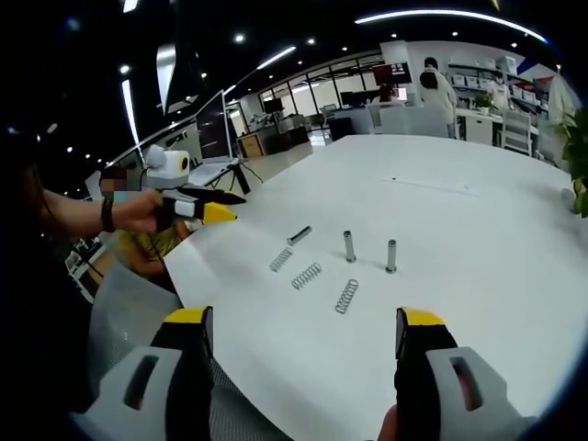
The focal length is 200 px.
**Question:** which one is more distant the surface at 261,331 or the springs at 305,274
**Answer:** The springs at 305,274.

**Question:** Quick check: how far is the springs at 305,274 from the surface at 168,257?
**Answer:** ~462 mm.

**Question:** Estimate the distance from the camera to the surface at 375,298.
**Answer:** ~243 mm.

